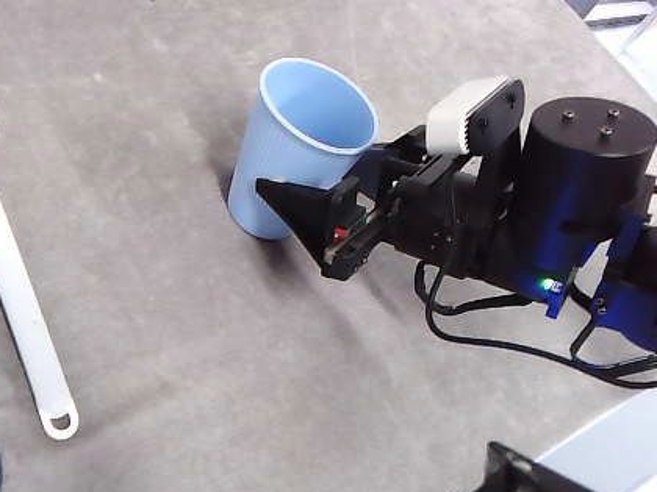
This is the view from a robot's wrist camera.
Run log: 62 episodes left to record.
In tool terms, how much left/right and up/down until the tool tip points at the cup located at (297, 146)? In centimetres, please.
Translate 3.3 cm to the right and 2.3 cm up.
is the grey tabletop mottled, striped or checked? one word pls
Mottled
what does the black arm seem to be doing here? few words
gripping a light blue cup
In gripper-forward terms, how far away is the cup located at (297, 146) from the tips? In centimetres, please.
Looks like 32.8 cm.
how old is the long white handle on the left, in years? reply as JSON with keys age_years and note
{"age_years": null, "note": "can't tell age from the photo"}
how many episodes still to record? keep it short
62 episodes left
